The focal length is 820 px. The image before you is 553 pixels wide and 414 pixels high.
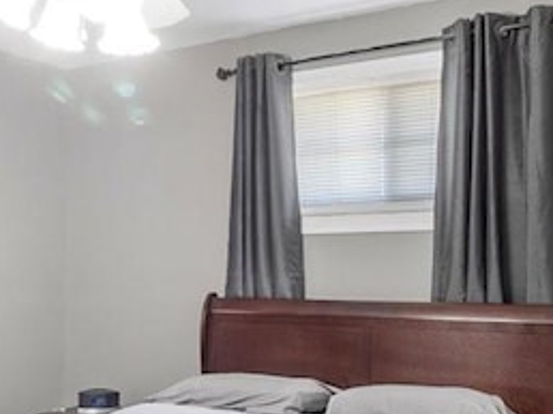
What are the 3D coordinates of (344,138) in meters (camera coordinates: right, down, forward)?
(0.32, -0.33, 4.26)

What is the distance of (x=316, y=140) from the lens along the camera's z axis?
4316mm

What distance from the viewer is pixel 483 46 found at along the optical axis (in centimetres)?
378

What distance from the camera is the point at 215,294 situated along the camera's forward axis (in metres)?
4.31

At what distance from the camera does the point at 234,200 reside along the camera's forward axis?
425cm

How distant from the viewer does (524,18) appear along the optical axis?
12.4 ft

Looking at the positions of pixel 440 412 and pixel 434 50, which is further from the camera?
pixel 434 50

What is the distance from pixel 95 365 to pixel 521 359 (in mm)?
2461

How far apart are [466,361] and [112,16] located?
6.95 feet

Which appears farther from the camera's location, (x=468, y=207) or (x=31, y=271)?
(x=31, y=271)

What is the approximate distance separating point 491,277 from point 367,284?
2.05ft

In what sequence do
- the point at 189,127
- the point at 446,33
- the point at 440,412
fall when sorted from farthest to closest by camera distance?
the point at 189,127, the point at 446,33, the point at 440,412

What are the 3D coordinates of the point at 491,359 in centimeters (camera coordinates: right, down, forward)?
(89, 65, 356)

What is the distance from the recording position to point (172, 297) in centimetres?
459

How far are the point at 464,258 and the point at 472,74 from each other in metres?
0.80

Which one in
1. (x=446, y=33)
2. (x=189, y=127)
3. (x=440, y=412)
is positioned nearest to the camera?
(x=440, y=412)

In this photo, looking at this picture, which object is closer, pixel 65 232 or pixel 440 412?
pixel 440 412

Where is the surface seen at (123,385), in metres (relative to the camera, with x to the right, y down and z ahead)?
(-0.89, 1.04, 4.67)

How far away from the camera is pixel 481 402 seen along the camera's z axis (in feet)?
10.8

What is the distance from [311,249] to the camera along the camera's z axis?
4.20 metres

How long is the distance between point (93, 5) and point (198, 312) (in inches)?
93.3

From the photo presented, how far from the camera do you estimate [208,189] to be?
14.8ft

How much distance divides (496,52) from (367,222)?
3.04 feet
